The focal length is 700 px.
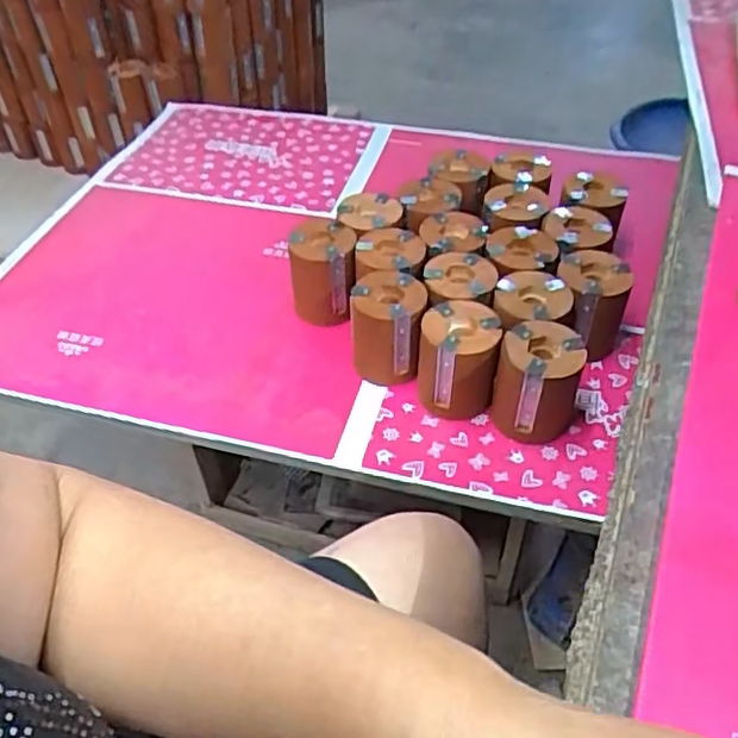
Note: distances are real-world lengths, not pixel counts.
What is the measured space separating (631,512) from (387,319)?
1.205 ft

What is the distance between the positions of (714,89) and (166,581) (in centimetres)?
78.4

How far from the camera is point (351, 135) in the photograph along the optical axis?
119.0 centimetres

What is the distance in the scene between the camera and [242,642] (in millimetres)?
218

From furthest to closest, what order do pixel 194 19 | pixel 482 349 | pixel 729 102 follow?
pixel 194 19, pixel 729 102, pixel 482 349

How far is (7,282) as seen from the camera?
0.912 m

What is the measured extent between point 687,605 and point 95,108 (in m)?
1.599

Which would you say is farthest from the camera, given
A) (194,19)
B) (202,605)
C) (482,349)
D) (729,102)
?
(194,19)

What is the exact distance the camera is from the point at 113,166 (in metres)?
1.100

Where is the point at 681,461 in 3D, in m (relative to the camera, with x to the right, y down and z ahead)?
(0.185, 0.055, 0.413)

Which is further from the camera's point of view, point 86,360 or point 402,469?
point 86,360

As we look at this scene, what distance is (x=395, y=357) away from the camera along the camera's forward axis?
0.747m

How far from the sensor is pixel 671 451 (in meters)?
0.419

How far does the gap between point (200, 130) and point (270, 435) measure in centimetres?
68.5

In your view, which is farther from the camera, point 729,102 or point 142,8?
point 142,8

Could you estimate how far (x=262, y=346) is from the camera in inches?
32.95

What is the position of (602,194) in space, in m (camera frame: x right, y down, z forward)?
(0.300, -0.224, 0.896)

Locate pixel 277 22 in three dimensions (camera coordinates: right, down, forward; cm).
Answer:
(-20.4, -77.8, 156.7)

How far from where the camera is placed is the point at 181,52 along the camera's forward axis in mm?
1441

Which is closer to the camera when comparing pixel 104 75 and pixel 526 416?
pixel 526 416

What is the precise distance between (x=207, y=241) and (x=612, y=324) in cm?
55.5

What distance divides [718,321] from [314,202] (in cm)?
66.0

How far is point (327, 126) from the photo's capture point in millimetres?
1192
